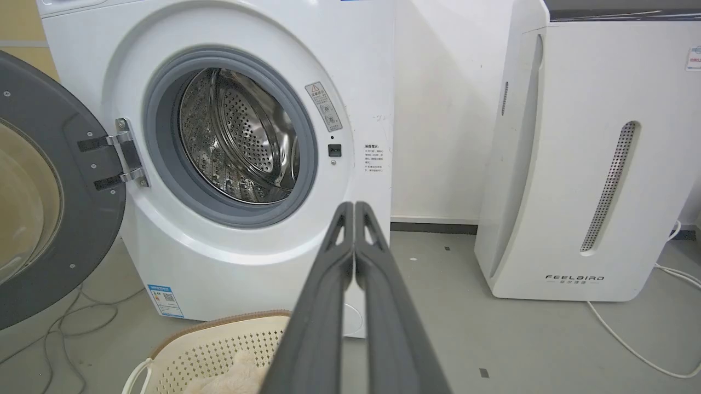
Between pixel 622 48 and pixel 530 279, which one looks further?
pixel 530 279

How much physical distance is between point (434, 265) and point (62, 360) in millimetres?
1059

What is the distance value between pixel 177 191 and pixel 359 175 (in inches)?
15.09

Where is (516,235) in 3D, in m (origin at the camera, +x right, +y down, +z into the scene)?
(0.405, 0.098, 0.644)

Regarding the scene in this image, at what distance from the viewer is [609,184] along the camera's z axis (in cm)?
55.4

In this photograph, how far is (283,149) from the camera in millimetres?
877

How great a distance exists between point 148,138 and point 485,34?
0.896m

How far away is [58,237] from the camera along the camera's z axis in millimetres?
447

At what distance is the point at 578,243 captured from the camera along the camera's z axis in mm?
623

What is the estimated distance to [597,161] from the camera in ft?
1.753

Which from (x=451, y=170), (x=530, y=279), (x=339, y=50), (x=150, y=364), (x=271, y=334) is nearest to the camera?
(x=339, y=50)

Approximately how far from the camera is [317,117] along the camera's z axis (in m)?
0.447

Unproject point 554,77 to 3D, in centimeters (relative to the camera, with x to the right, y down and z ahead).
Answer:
(38.4, -21.8, 49.1)

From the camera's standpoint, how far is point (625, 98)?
18.93 inches

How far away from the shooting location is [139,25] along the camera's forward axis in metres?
0.415

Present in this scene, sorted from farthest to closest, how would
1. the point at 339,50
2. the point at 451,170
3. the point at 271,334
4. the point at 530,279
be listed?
1. the point at 451,170
2. the point at 530,279
3. the point at 271,334
4. the point at 339,50

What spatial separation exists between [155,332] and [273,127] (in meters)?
0.661

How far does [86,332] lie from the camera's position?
2.327 feet

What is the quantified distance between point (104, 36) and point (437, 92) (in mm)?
807

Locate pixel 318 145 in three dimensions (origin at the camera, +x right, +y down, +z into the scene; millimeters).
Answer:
(-52, -86, 468)

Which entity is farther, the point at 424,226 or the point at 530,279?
the point at 424,226

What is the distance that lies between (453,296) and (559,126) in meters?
0.514

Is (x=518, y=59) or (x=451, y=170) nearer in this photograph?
(x=518, y=59)
